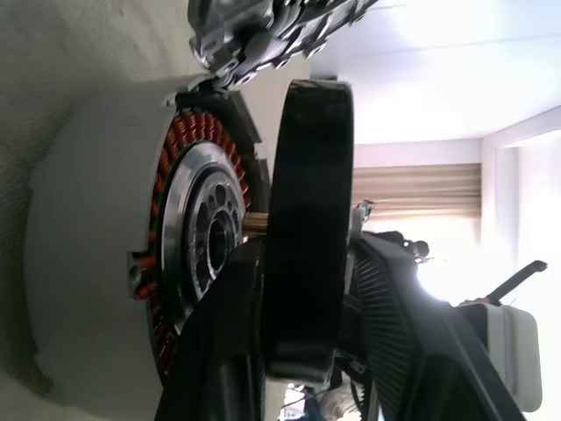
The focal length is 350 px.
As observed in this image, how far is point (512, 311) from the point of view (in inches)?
6.46

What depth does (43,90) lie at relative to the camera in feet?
0.24

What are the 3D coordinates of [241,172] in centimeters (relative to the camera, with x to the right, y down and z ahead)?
(-1.5, -1.5, 13.0)

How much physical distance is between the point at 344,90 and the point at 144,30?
0.07m

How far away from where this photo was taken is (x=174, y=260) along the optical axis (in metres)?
0.08

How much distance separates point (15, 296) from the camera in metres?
0.07

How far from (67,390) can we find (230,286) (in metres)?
0.04

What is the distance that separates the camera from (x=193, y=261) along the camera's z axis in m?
0.08

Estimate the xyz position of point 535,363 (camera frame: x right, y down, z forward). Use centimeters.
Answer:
(11.5, 6.8, 15.5)

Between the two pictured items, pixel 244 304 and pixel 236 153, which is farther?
pixel 236 153

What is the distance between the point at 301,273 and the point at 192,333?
0.083 feet

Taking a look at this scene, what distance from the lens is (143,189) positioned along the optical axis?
0.216 ft

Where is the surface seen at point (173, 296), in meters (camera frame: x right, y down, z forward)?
(-0.024, 0.019, 0.079)

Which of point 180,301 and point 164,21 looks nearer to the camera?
point 180,301

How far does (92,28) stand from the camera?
0.287ft

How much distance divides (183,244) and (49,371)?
0.122 feet

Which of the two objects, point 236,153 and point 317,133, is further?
point 236,153

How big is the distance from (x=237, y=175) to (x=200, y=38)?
0.185ft

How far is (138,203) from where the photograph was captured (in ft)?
0.21

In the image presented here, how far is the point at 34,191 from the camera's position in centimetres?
6.8

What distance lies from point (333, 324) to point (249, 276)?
0.070ft
